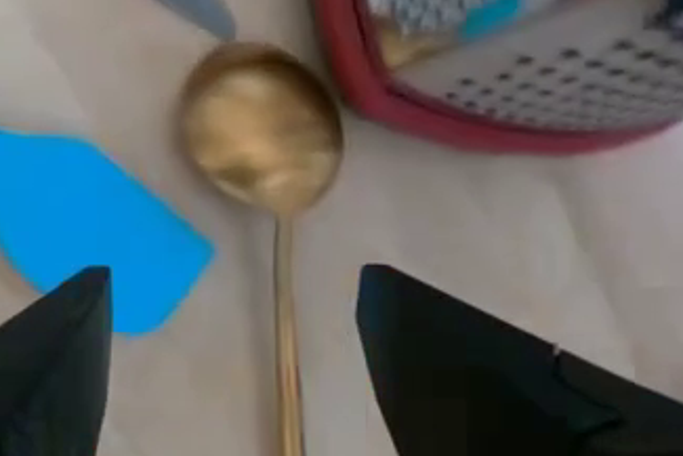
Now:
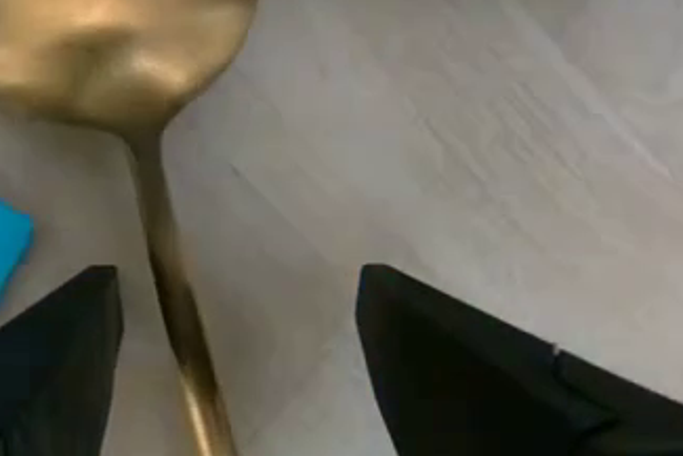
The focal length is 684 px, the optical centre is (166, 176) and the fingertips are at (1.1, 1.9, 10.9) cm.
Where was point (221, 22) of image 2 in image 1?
[321, 160]
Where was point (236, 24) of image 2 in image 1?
[328, 162]
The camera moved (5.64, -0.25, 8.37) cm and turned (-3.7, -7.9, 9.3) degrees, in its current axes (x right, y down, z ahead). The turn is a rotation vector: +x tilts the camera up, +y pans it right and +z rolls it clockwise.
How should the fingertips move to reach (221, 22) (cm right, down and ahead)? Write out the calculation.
In image 1: (321, 160)
Lens distortion: small
Corrected for the turn = (321, 160) rotated by (3.7, 7.9, -9.3) degrees = (416, 80)
Shift in x = 416 - 221 = 195 px
Pixels from centre = 416 - 166 = 250 px
Depth = (focal length * move right - pixels from centre * move ahead) / shift = (684 * 5.64 - 250 * 8.37) / 195 = (3857.76 - 2092.5) / 195 = 1765.26 / 195 = 9.1 cm
Right of the camera = (x - centre x) * depth / focal length = (221 - 166) * 9.1 / 684 = 0.7 cm
Down from the camera = (y - centre y) * depth / focal length = (22 - 176) * 9.1 / 684 = -2.0 cm
Offset = (right, down, depth) - fingertips = (0.7, -2.0, 9.1) - (1.1, 1.9, 10.9) = (-0.4, -3.9, -1.8) cm
Is that point where the fingertips would close? no
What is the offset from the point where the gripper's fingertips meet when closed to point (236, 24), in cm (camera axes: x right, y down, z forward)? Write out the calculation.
In image 1: (328, 162)
Lens distortion: small
Corrected for the turn = (328, 162) rotated by (3.7, 7.9, -9.3) degrees = (424, 81)
Shift in x = 424 - 236 = 188 px
Pixels from centre = 424 - 166 = 258 px
Depth = (focal length * move right - pixels from centre * move ahead) / shift = (684 * 5.64 - 258 * 8.37) / 188 = (3857.76 - 2159.46) / 188 = 1698.3 / 188 = 9.0 cm
Right of the camera = (x - centre x) * depth / focal length = (236 - 166) * 9.0 / 684 = 0.9 cm
Down from the camera = (y - centre y) * depth / focal length = (24 - 176) * 9.0 / 684 = -2.0 cm
Offset = (right, down, depth) - fingertips = (0.9, -2.0, 9.0) - (1.1, 1.9, 10.9) = (-0.2, -3.9, -1.9) cm
Is that point where the fingertips would close? no
